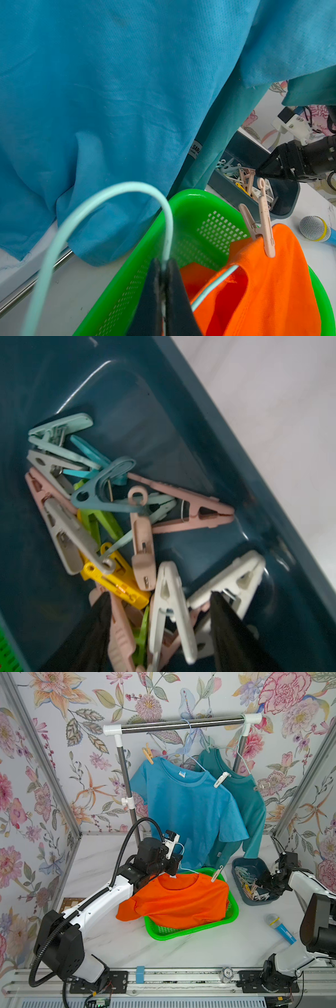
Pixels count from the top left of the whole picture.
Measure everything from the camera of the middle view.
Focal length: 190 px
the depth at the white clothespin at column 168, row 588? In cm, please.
I'd say 14 cm.
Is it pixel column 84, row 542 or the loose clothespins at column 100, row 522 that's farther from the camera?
The loose clothespins at column 100, row 522 is deeper.
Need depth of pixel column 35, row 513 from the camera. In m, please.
I'd estimate 0.16 m.
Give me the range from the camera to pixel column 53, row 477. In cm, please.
Around 15 cm.
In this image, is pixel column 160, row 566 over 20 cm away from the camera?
No.
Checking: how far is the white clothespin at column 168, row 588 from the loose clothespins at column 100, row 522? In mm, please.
Close to 73 mm.
